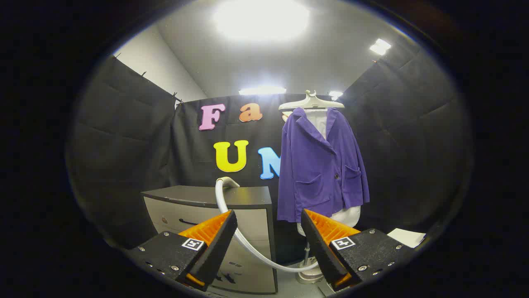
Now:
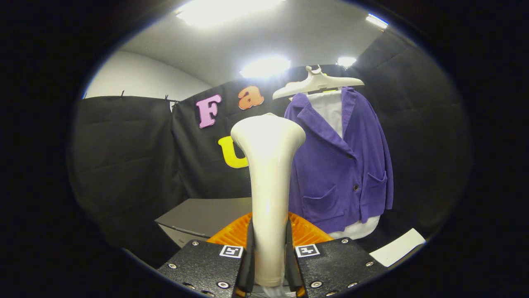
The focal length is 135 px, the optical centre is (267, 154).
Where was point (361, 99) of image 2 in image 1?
[340, 116]
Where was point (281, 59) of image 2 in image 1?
[277, 86]
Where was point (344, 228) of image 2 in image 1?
[331, 215]
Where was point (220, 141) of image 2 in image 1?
[215, 145]
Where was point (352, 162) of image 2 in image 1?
[333, 156]
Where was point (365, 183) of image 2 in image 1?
[344, 174]
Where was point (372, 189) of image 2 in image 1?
[350, 180]
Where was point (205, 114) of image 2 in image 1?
[207, 118]
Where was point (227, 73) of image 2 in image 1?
[226, 90]
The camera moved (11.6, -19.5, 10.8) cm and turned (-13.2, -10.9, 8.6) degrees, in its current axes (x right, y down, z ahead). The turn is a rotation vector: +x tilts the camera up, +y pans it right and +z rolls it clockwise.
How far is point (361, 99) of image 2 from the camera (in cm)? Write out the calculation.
Same point in image 1: (340, 116)
Lens distortion: too large to triangulate
Depth ≈ 36.2 cm
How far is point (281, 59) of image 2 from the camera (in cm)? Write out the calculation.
Same point in image 1: (277, 86)
Lens distortion: too large to triangulate
Depth ≈ 209.4 cm
